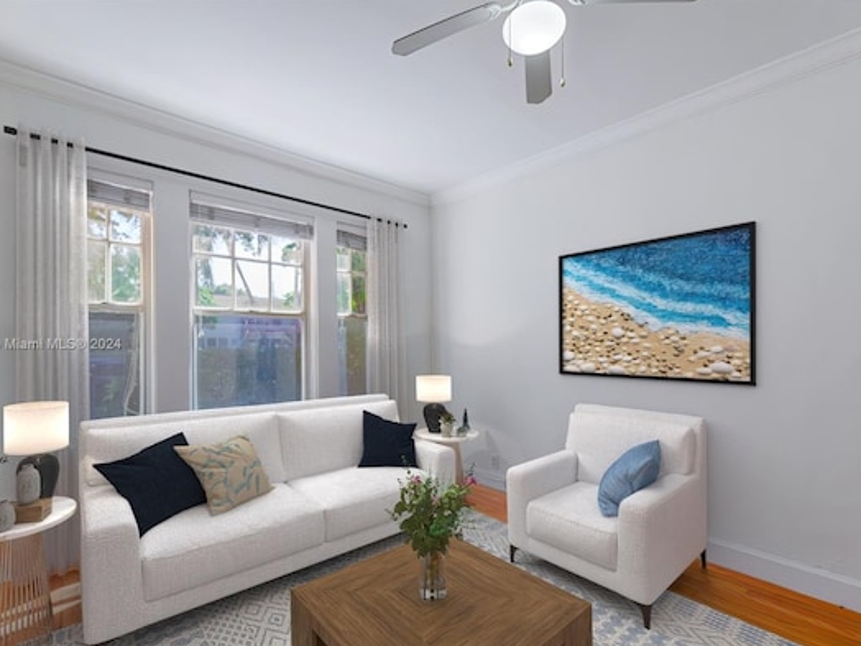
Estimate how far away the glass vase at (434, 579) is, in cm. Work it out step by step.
Opposite edges: (433, 553), (433, 601)
True size ≈ 17.4 cm
Size in the image = 601 − 553 = 48 px
Focal length ≈ 440 px
Distance from the camera = focal length × true size ÷ size in the image = 440 × 17.4 ÷ 48 = 159.5 cm
